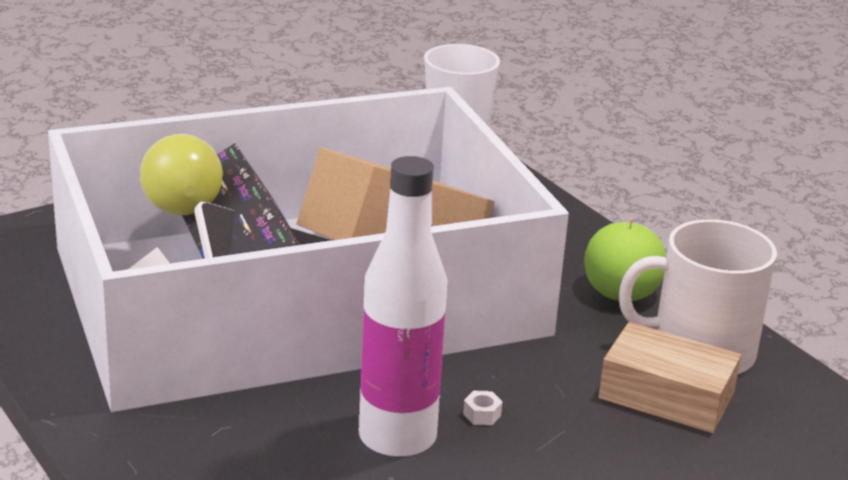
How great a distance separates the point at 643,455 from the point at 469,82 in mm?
495

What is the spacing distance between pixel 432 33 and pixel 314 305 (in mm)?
2868

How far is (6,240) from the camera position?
1.37 metres

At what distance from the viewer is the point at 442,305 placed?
1080mm

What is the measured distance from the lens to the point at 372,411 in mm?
1116

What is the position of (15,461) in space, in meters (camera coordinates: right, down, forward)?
(-0.641, 0.348, 2.340)

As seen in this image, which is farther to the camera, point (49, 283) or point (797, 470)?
point (49, 283)

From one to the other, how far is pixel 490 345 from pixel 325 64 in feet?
8.44

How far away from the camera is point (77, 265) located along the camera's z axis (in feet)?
4.05

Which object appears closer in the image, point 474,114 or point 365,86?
point 474,114

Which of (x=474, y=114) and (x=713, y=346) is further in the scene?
(x=474, y=114)

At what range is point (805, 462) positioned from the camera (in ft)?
3.76

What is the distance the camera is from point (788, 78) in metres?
3.84

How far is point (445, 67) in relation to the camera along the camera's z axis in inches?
61.45

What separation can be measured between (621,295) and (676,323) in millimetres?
51

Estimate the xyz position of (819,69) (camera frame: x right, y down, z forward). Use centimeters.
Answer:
(103.5, -44.6, 390.1)

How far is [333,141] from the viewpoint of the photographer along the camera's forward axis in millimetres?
1403

